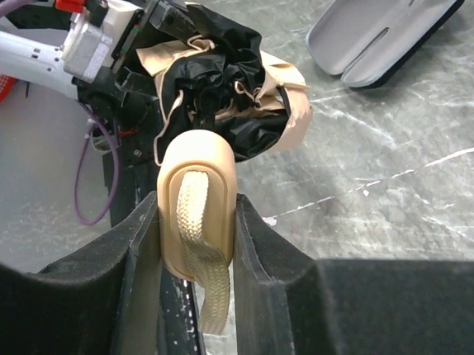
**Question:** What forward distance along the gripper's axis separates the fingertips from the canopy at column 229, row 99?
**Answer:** 13 cm

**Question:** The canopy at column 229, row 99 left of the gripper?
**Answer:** No

